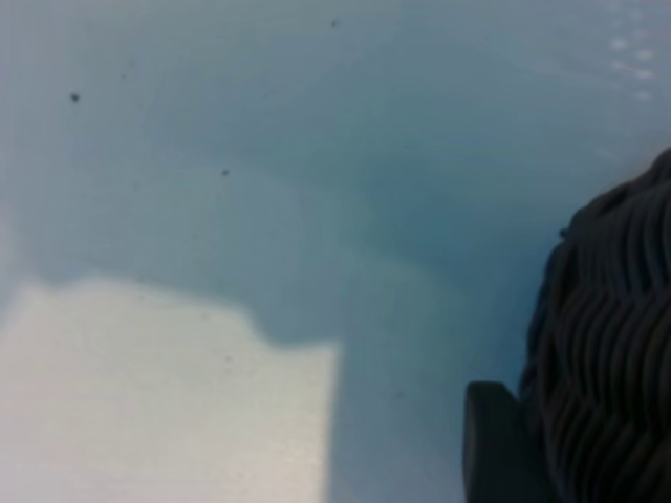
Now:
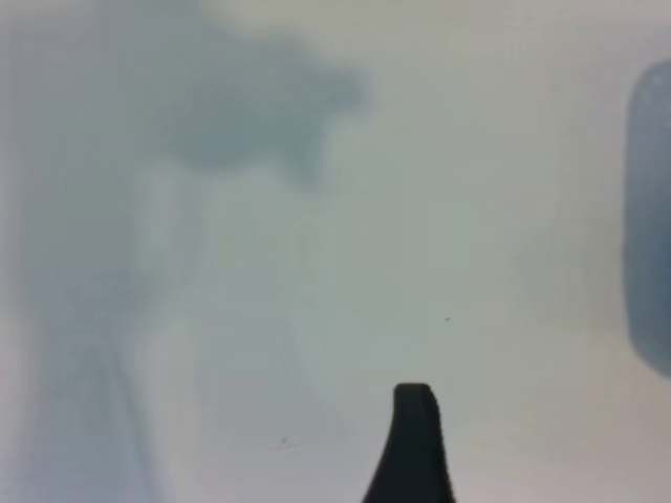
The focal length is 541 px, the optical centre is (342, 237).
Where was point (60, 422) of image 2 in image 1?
out of view
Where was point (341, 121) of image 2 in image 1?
out of view
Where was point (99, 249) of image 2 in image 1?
out of view
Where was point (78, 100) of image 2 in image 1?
out of view
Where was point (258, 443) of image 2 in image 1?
out of view
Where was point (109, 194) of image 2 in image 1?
out of view
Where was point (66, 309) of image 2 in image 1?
out of view
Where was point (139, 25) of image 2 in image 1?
out of view
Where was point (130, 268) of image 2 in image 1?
out of view
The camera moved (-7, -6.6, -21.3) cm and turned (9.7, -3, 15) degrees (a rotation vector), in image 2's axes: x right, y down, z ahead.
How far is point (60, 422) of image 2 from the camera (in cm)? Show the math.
Same point in image 1: out of view, so can't triangulate
Depth by eye: about 37.3 cm
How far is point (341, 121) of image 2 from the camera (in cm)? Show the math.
Same point in image 1: out of view, so can't triangulate
Depth by eye: about 39.3 cm
